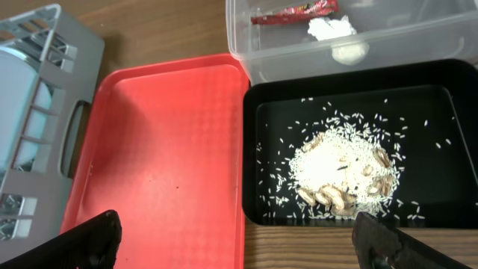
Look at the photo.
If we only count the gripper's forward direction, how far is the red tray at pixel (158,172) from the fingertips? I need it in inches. 9.7 inches.
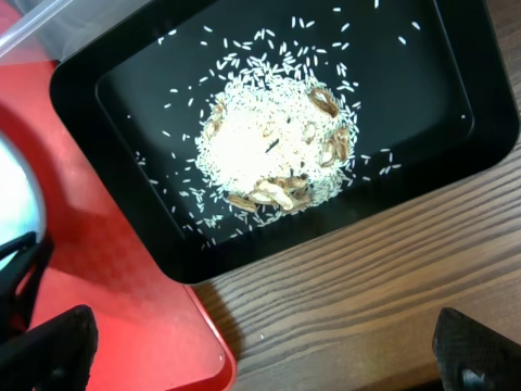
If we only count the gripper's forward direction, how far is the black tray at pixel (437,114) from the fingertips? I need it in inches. 7.1 inches.
